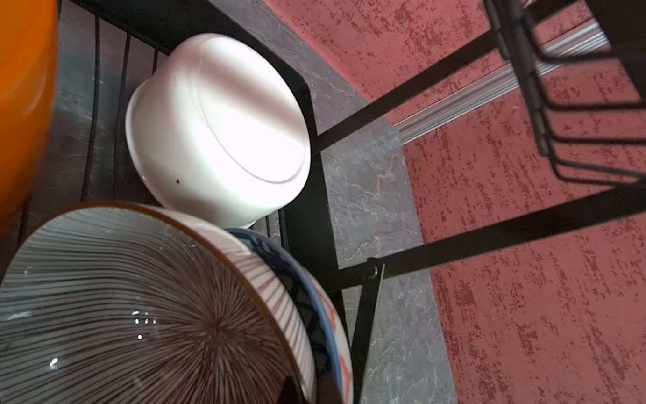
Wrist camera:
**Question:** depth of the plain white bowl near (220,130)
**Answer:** 15.6 cm.

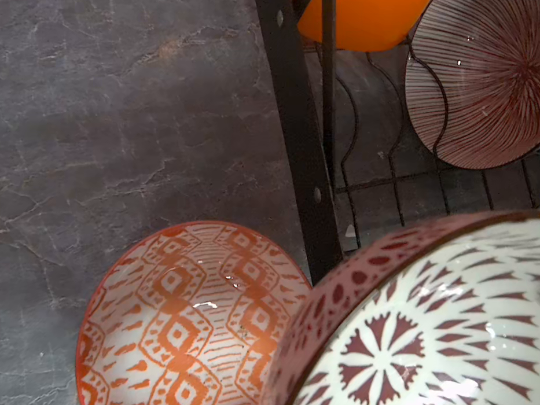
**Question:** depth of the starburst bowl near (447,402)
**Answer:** 13.9 cm.

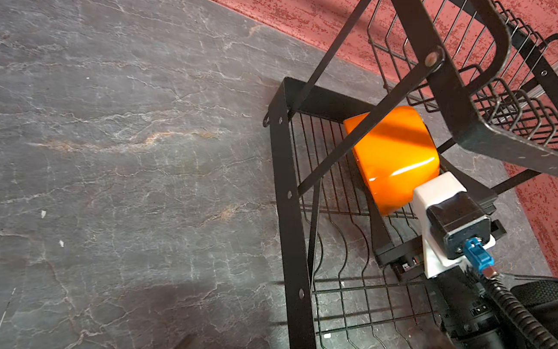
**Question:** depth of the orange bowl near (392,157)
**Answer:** 28.3 cm.

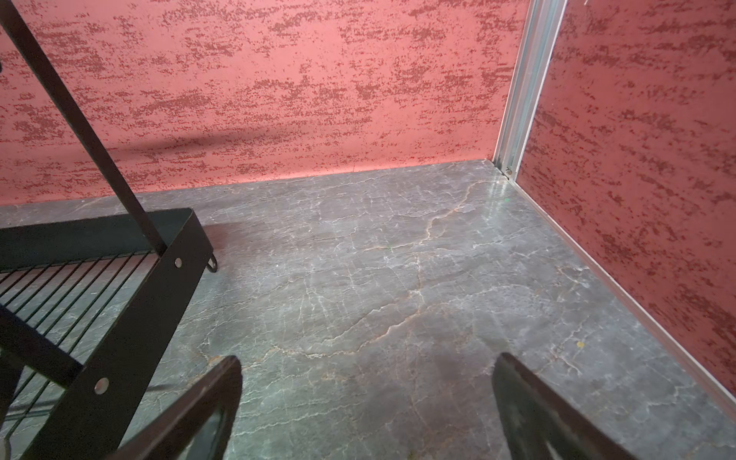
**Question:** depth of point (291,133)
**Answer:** 43.4 cm.

